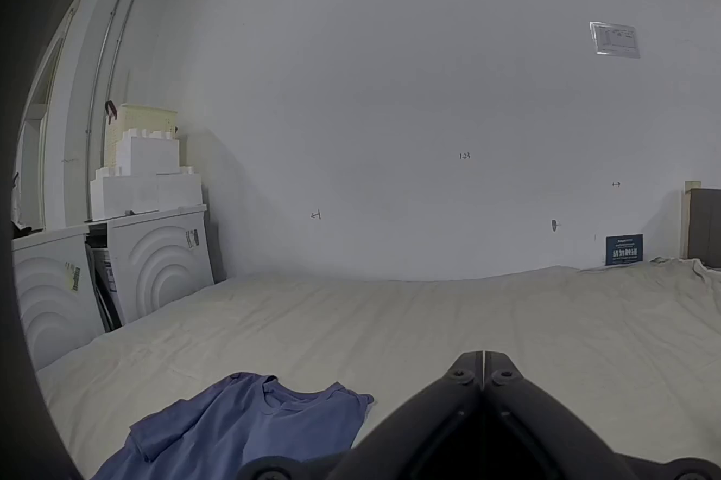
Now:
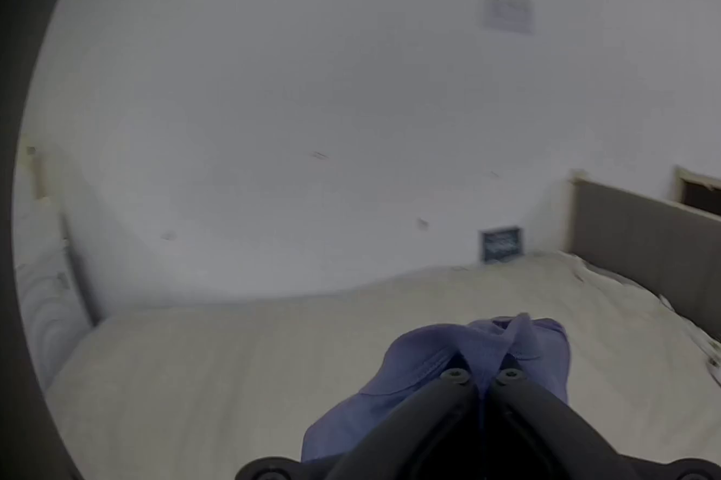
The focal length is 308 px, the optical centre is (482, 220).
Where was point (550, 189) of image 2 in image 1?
[668, 200]
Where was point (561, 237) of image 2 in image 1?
[679, 245]
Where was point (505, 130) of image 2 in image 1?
[626, 143]
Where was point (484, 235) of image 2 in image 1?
[609, 240]
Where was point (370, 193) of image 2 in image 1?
[508, 193]
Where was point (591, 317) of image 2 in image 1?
[709, 299]
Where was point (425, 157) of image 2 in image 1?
[557, 164]
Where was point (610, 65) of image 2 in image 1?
[712, 84]
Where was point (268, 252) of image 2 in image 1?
[408, 239]
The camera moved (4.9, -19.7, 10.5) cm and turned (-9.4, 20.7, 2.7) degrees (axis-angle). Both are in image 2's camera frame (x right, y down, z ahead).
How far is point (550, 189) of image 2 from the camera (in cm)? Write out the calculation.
Same point in image 1: (668, 200)
Lens distortion: too large to triangulate
Depth by eye ≈ 125.0 cm
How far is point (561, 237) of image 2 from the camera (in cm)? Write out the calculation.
Same point in image 1: (679, 245)
Lens distortion: too large to triangulate
Depth by eye ≈ 133.6 cm
